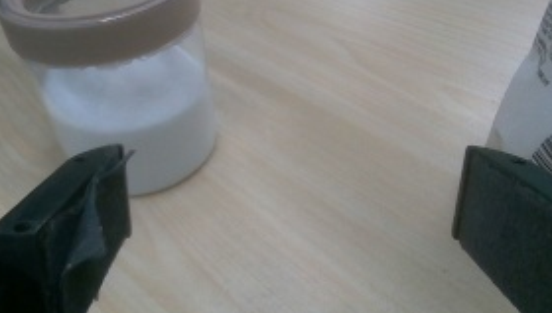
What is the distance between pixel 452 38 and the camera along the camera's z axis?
30.6 cm

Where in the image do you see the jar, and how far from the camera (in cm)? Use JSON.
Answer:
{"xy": [111, 69], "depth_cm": 15.8}

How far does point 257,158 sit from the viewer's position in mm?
227

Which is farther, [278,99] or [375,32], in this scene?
[375,32]

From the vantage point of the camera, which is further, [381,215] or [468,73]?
[468,73]

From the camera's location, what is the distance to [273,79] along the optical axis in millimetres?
278

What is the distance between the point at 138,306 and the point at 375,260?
9.7cm

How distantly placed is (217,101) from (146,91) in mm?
94

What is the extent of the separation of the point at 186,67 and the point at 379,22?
19.8 cm

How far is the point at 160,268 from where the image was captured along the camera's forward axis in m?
0.181

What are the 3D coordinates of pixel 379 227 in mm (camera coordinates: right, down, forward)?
(45, 31, 194)

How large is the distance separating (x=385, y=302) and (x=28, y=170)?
7.57 inches

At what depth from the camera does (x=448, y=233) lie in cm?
19.0

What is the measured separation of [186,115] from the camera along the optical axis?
0.193 meters

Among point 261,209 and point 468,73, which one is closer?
point 261,209

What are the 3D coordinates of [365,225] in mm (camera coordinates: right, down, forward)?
(39, 30, 194)

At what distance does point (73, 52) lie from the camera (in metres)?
0.148

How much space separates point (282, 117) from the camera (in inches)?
9.84
